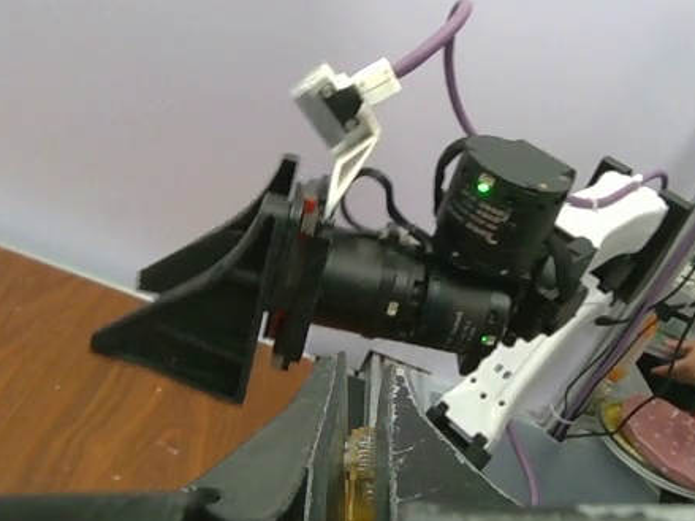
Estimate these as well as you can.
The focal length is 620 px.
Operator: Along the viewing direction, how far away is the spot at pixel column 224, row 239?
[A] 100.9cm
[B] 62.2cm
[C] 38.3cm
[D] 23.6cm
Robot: [C] 38.3cm
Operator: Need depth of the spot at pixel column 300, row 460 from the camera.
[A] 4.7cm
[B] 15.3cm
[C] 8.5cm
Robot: [C] 8.5cm
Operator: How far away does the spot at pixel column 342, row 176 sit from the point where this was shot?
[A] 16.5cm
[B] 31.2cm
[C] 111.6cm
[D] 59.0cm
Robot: [B] 31.2cm
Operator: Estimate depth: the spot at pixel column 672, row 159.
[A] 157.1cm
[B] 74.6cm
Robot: [B] 74.6cm
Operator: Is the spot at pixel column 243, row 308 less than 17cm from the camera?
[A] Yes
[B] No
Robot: [B] No
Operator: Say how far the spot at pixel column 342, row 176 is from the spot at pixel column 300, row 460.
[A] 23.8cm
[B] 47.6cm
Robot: [A] 23.8cm
